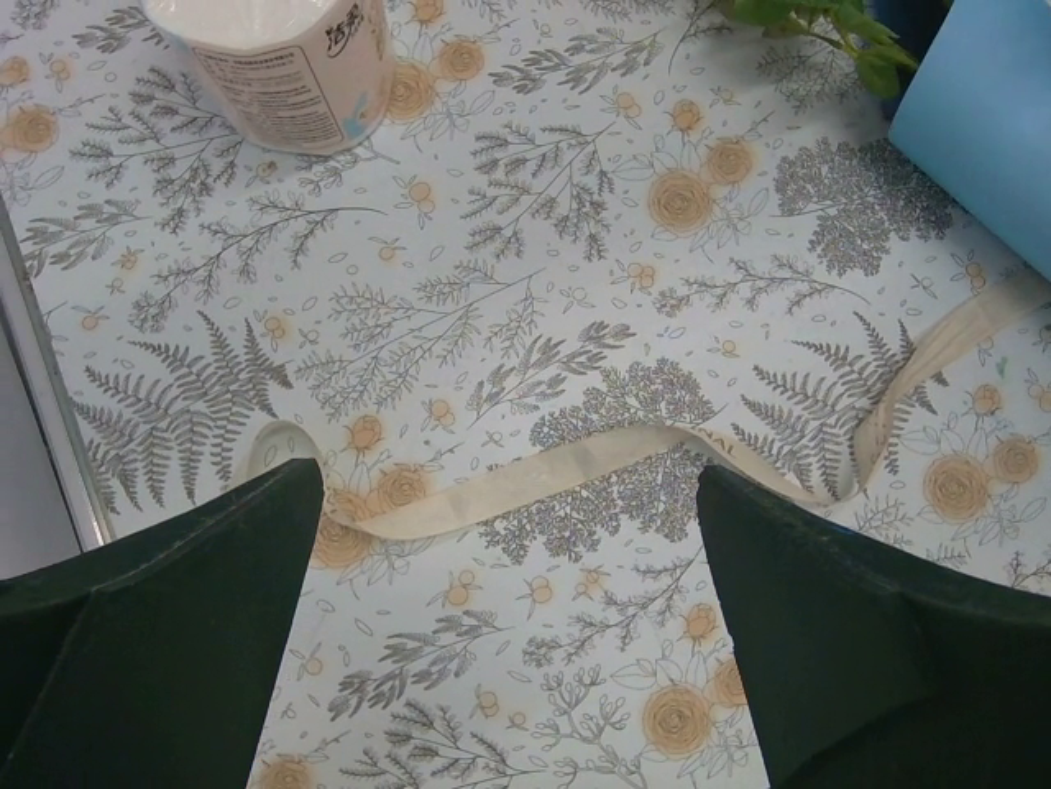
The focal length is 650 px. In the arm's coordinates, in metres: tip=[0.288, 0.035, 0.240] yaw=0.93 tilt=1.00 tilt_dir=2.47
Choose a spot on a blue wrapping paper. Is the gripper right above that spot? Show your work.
Blue wrapping paper: at (972, 122)
Going straight down, the gripper lands at: (495, 479)
Error right in the image ≈ 0.249 m
Error up in the image ≈ 0.186 m
Image right, in the arm's axes = (cos(yaw), sin(yaw)) = (cos(0.93), sin(0.93)) = (0.598, 0.802)
Image up, in the arm's axes = (-sin(yaw), cos(yaw)) = (-0.802, 0.598)
Move = error right × image right + error up × image up = 0.249 × (0.598, 0.802) + 0.186 × (-0.802, 0.598) = (0.000, 0.311) m
Target = tip + move = (0.288, 0.035) + (0.000, 0.311) = (0.288, 0.346) m
Distance to move = √(0.000² + 0.311²) = 0.311 m
Lined up (within 0.02 m)? 0.311 ≥ 0.02, so no
